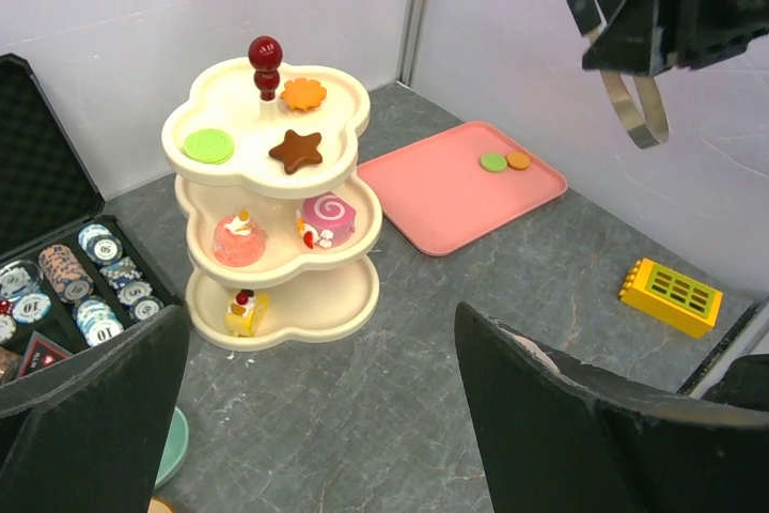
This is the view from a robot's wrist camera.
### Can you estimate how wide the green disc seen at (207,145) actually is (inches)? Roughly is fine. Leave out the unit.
2

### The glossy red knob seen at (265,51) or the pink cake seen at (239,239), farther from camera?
pink cake

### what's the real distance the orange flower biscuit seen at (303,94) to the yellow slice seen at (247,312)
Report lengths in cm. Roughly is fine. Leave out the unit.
25

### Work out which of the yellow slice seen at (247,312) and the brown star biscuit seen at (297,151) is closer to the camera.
brown star biscuit

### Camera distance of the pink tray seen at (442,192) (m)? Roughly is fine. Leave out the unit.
0.74

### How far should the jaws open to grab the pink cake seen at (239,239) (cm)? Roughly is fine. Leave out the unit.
5

